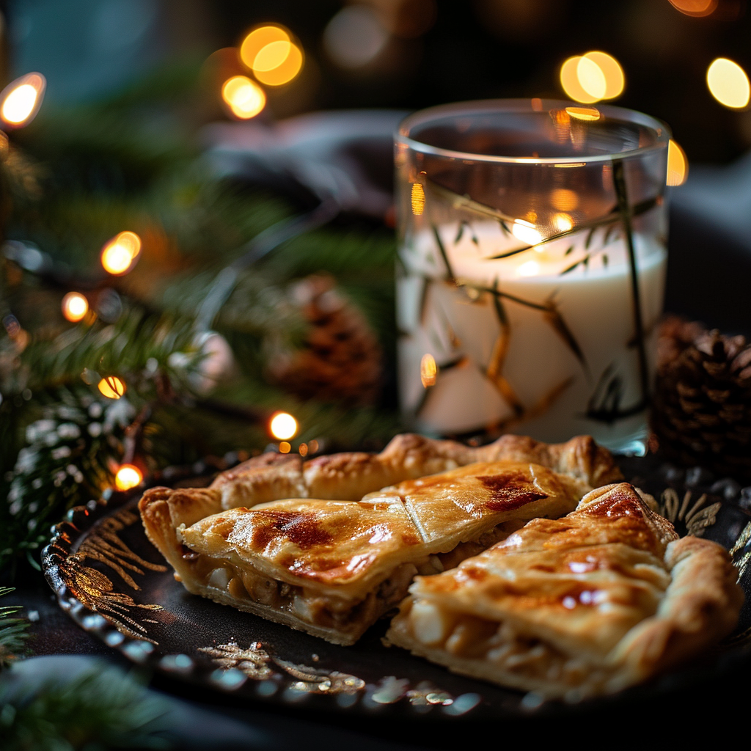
### What's the overall length of the golden brown puff pastry seen at [364, 533]?
a. 5 inches
b. 3 inches
c. 7 inches
d. 2 inches
a. 5 inches

### Hey, which is nearer the camera, the golden brown puff pastry seen at [364, 533] or the pine cone seen at [331, 348]?
a. the golden brown puff pastry
b. the pine cone
a. the golden brown puff pastry

### Please estimate the real-world length of the glass rim, taking its longest visible dimension. A rough figure will do.
3 inches

### In this image, is the pine cone seen at [331, 348] narrower than 0.8 inches?
a. No
b. Yes
a. No

